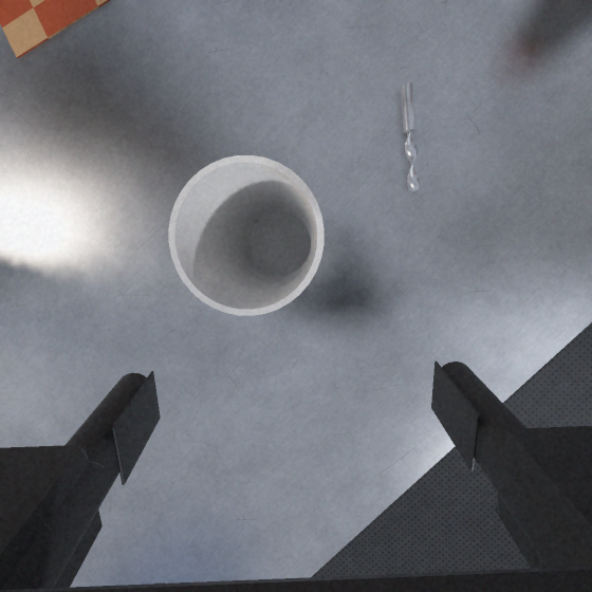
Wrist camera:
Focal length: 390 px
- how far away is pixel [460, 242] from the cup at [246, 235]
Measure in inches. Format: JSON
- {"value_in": 5.8}
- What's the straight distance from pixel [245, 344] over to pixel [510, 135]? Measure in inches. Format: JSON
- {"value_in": 9.0}
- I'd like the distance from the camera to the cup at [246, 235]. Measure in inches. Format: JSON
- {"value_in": 10.8}
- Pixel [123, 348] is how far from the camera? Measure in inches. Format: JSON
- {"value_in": 12.0}
